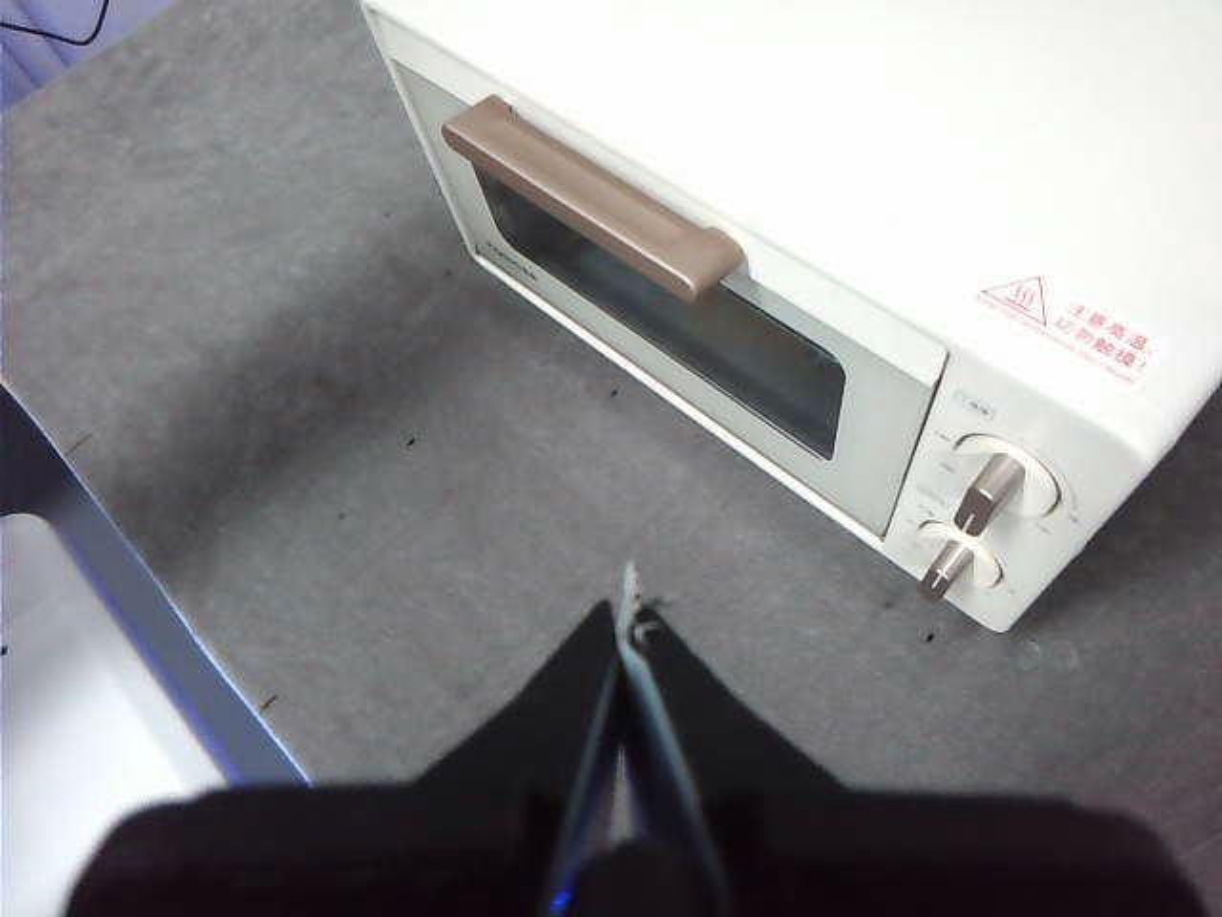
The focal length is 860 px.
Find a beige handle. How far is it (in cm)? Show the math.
Position in the image: (684, 256)
Edge pixels: (571, 228), (606, 170)
Size in the image = √((606 - 571)² + (228 - 170)²) = 68 px
Physical size ≈ 2.5 cm
Distance = focal length · physical size / size in the image = 860 · 2.5 / 68 = 31.6 cm
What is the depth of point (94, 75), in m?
0.69
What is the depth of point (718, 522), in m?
0.46
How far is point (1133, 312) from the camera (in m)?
0.26
